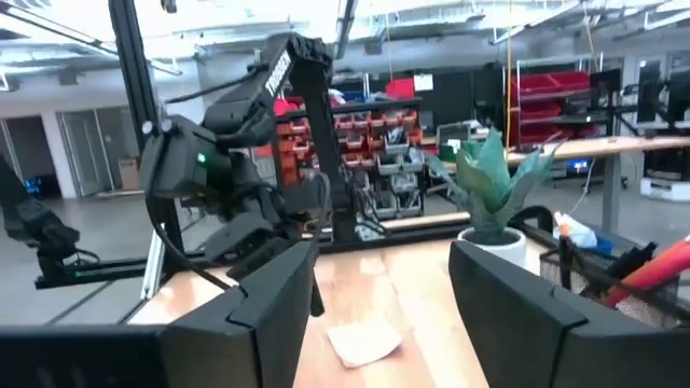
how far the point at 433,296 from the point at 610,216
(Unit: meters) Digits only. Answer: 2.97
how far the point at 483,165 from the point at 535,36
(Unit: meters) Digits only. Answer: 5.12
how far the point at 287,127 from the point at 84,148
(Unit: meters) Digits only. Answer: 3.94
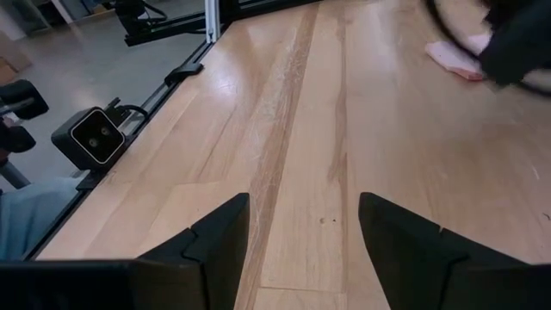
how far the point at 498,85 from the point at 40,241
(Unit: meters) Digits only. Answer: 0.33
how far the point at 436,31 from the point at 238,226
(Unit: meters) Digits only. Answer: 0.34
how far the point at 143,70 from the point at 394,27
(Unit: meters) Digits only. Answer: 3.11
